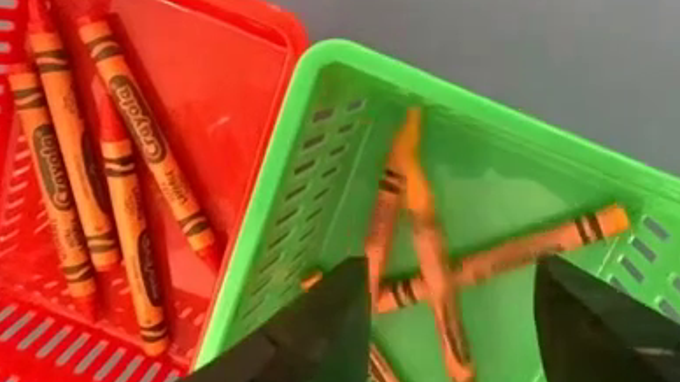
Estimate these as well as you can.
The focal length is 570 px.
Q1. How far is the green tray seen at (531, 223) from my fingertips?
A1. Distance is 7.5cm.

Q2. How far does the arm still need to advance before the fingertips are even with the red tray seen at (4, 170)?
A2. It's 8.6cm.

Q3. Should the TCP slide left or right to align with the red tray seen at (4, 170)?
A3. Going by the photo, left.

